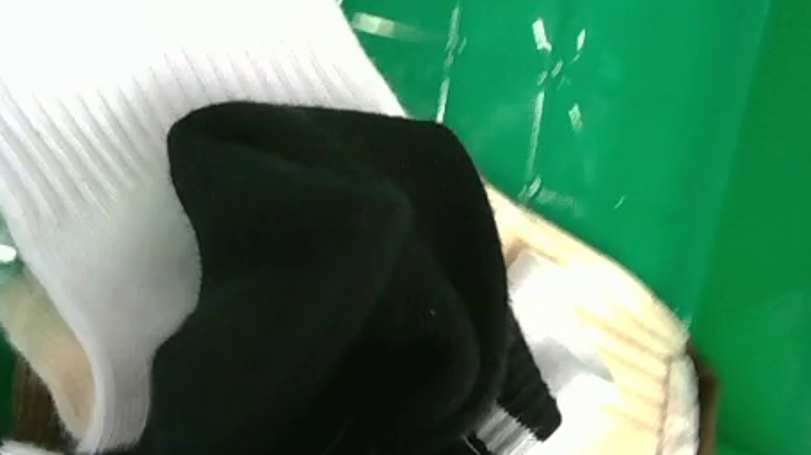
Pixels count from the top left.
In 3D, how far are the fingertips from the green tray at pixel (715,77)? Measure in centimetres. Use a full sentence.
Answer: The gap from the gripper tips to the green tray is around 11.8 centimetres.
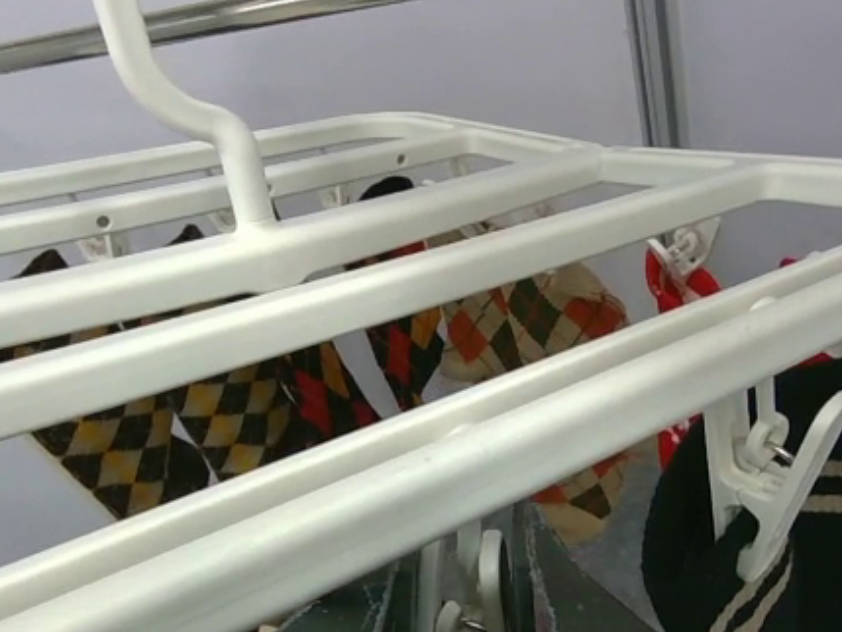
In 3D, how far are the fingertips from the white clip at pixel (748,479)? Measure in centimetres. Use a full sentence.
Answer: The gap from the gripper tips to the white clip at pixel (748,479) is around 8.3 centimetres.
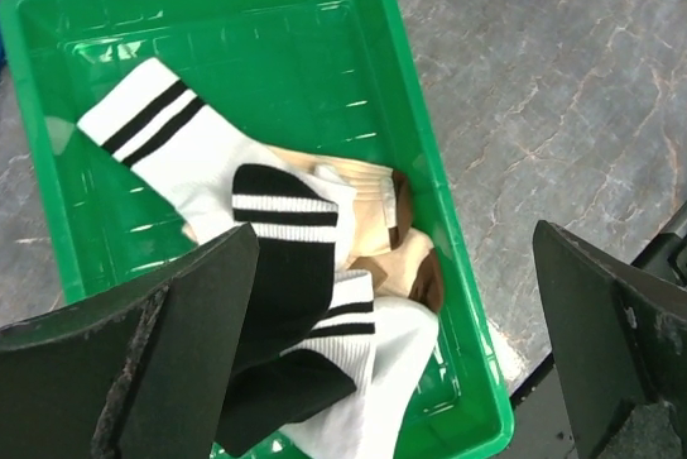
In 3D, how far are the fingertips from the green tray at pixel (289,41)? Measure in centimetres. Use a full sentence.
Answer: The gap from the gripper tips to the green tray is around 28.7 centimetres.
